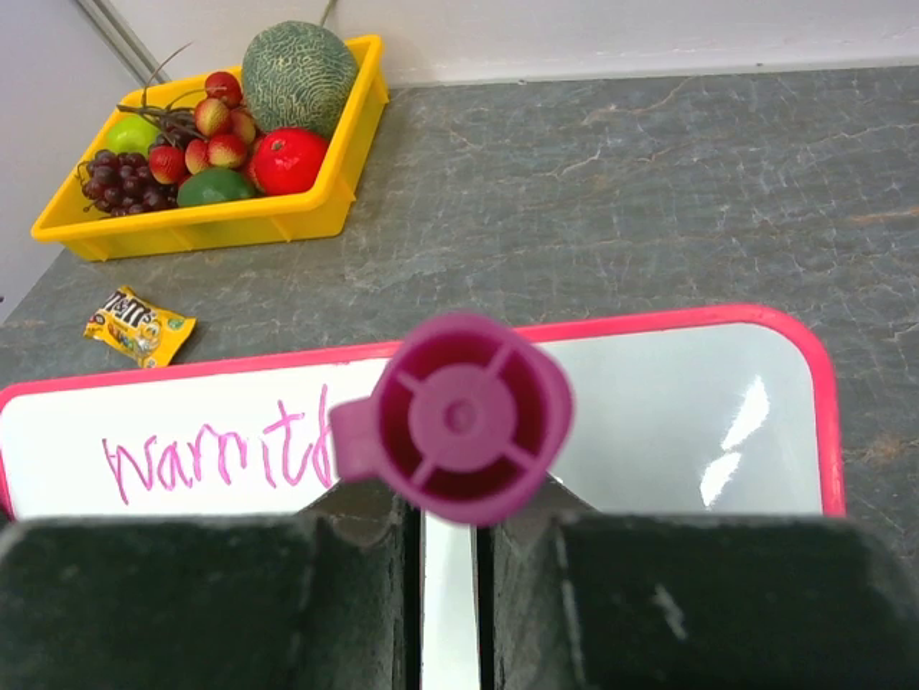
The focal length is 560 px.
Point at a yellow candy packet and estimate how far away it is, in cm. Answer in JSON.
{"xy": [145, 331], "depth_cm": 52.1}
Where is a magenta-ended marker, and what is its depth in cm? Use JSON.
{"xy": [464, 420], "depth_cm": 6.3}
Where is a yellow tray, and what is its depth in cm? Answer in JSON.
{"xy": [313, 214], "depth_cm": 50.8}
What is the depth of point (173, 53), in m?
0.765
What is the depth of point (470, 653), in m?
0.194
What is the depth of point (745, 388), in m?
0.174
